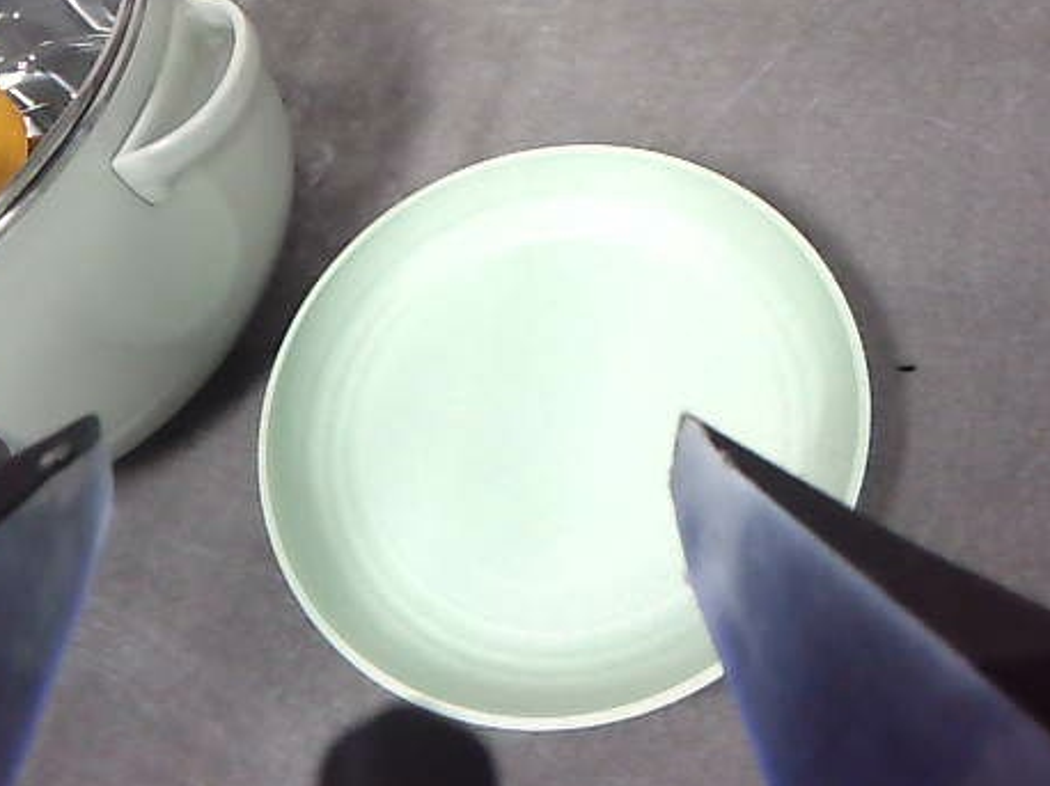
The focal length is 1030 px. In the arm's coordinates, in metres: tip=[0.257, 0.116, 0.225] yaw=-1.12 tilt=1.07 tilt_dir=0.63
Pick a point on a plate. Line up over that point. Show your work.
Plate: pixel (558, 429)
Going straight down, the gripper lands at: (622, 781)
Error right in the image ≈ -0.005 m
Error up in the image ≈ 0.106 m
Image right, in the arm's axes = (cos(yaw), sin(yaw)) = (cos(-1.12), sin(-1.12)) = (0.436, -0.900)
Image up, in the arm's axes = (-sin(yaw), cos(yaw)) = (0.900, 0.436)
Move = error right × image right + error up × image up = -0.005 × (0.436, -0.900) + 0.106 × (0.900, 0.436) = (0.093, 0.051) m
Target = tip + move = (0.257, 0.116) + (0.093, 0.051) = (0.350, 0.167) m
Distance to move = √(0.093² + 0.051²) = 0.106 m
Lined up before moving (within 0.02 m)? 0.106 ≥ 0.02, so no
